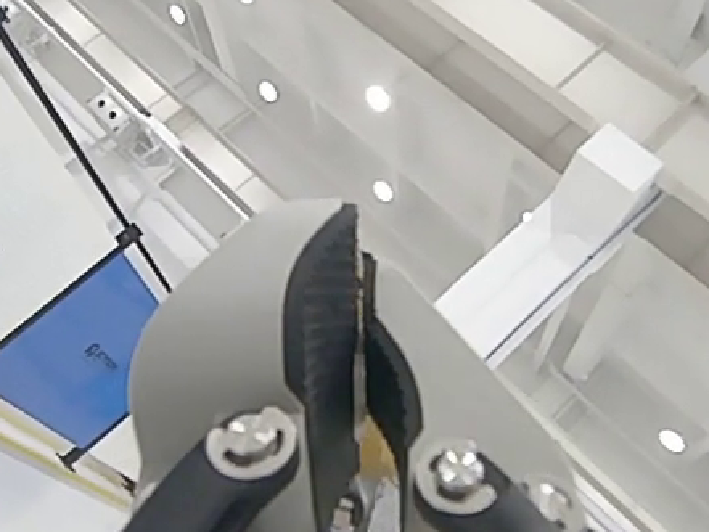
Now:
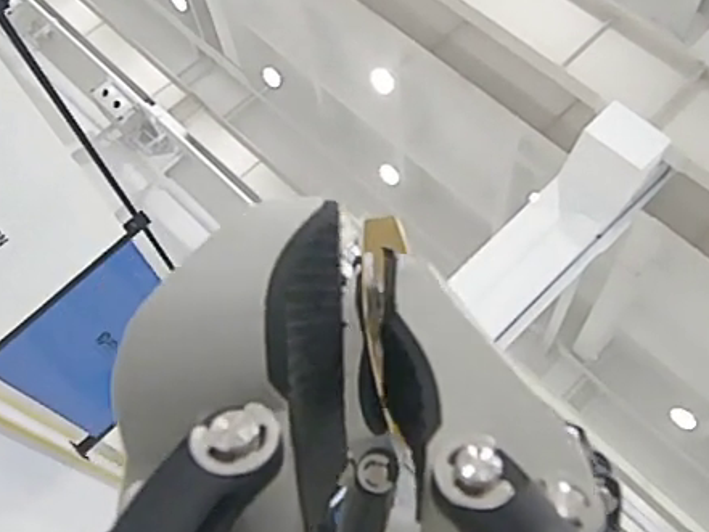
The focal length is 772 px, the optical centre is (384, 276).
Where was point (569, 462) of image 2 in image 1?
moved
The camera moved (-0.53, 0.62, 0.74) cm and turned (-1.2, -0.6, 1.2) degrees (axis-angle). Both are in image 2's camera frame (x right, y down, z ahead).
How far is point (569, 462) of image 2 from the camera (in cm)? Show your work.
In image 1: it moved, so can't triangulate
Estimated depth ≈ 10.6 cm
